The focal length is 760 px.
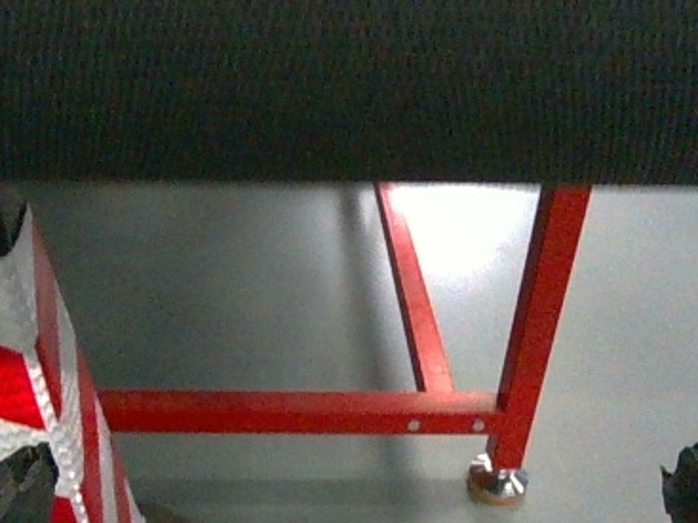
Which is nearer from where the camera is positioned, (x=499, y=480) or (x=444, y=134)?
(x=444, y=134)

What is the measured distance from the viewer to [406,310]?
45.15 inches

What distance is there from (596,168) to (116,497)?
24.10 inches

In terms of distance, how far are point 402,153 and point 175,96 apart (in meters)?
0.038

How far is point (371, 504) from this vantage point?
3.185ft

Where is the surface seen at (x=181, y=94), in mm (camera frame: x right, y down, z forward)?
(-26, -26, 117)

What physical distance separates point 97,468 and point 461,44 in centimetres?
55.8

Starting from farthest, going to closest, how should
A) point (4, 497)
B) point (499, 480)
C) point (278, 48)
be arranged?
1. point (499, 480)
2. point (278, 48)
3. point (4, 497)

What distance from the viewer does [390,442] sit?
3.536 feet

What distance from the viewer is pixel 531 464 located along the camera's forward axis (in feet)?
3.466

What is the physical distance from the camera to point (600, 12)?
0.383 feet

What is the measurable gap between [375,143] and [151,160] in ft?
0.123

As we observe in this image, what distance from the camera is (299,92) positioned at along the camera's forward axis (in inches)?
4.65

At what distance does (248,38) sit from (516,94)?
43 mm

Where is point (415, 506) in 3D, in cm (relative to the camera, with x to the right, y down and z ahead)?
(8.4, 31.6, 97.3)

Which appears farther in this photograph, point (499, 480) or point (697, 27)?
point (499, 480)

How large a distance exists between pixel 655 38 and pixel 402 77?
0.125ft

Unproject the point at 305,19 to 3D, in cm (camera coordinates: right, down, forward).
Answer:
(-0.7, -3.5, 11.2)

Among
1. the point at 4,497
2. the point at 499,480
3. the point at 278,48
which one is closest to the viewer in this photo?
the point at 4,497

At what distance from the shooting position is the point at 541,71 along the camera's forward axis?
12.1 centimetres

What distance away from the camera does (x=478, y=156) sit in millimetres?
131

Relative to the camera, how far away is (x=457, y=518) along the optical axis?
96.2cm

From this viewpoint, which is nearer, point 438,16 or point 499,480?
point 438,16
